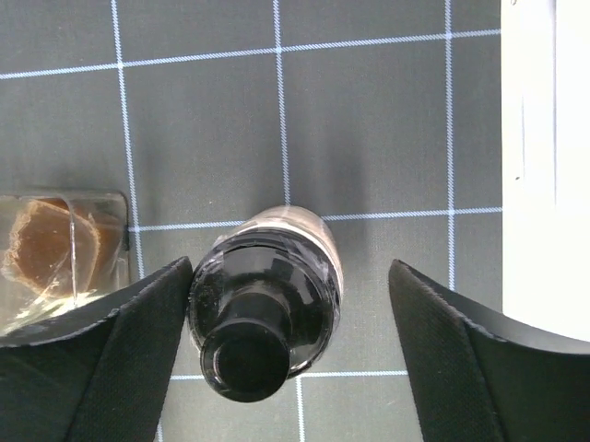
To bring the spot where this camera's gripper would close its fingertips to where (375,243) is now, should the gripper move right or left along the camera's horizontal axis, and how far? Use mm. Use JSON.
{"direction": "right", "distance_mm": 55}

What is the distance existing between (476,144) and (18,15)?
0.998ft

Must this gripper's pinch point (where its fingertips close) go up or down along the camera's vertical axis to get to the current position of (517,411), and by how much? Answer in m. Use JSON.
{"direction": "down", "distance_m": 0.017}

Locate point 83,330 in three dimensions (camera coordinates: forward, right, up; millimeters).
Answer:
(74, -44, -23)

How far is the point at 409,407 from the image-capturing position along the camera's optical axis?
248 millimetres

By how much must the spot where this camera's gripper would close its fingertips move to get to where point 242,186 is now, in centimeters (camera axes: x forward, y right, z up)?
(8.7, -3.2, 4.0)

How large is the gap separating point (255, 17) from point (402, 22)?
0.296ft

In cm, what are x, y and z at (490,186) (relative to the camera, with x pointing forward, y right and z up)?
(22.7, 12.3, 2.2)

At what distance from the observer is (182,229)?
24.3 centimetres

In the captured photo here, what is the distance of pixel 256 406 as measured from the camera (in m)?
0.26

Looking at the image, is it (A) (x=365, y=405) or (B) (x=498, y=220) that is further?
(A) (x=365, y=405)

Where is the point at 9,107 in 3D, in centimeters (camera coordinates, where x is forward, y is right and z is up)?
(24.0, -19.3, 7.6)

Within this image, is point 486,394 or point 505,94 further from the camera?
point 505,94

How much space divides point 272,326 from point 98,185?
0.651 ft

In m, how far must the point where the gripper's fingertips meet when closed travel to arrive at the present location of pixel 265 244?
0.02

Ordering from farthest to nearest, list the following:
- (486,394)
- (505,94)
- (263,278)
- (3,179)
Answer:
(3,179) → (505,94) → (263,278) → (486,394)

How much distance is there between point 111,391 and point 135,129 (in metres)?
0.19

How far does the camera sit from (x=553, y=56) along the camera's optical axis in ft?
0.73

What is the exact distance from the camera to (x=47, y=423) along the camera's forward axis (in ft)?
0.22

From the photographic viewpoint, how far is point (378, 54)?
0.22 m

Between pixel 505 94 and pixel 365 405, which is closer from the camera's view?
pixel 505 94

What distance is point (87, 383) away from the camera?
0.242ft

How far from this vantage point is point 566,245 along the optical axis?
22.9 cm

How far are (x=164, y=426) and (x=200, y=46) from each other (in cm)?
26.7

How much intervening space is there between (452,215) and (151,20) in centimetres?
22.8

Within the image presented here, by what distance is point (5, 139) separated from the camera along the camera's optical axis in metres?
0.24

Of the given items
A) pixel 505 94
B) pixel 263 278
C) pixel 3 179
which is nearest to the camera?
pixel 263 278
